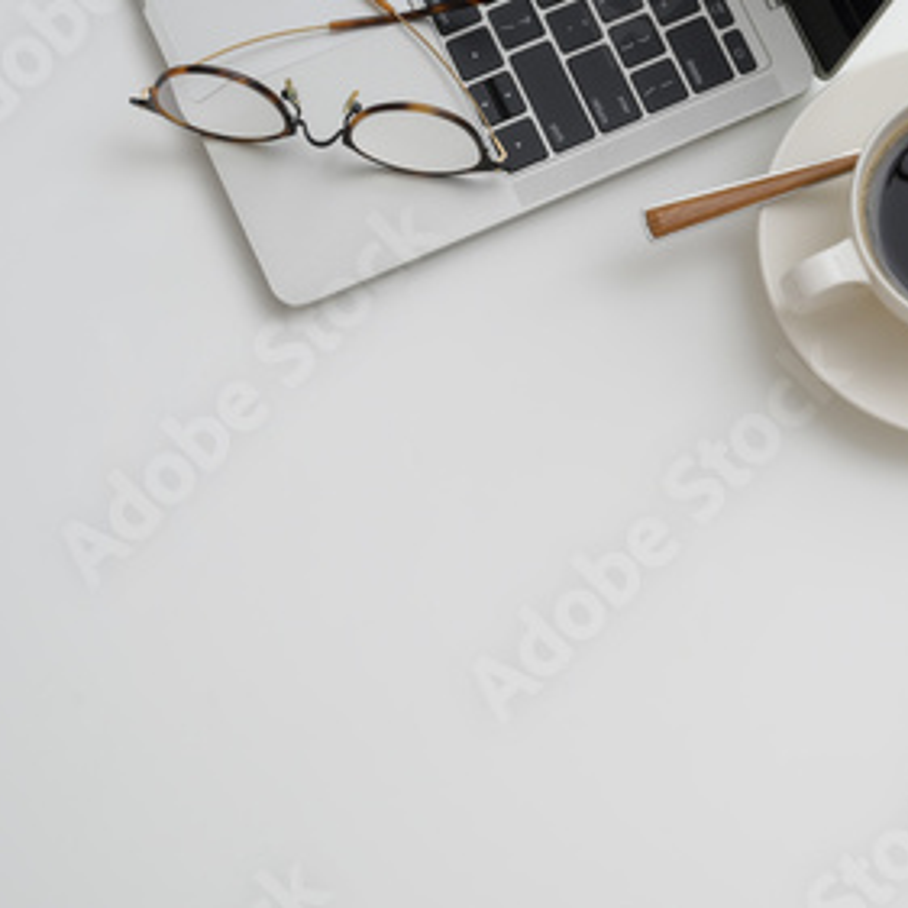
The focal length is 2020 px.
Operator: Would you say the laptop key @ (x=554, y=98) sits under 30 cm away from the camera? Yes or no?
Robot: no
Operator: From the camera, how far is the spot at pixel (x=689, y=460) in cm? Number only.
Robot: 69.3
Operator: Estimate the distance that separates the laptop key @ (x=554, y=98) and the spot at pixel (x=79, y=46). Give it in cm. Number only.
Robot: 16.8
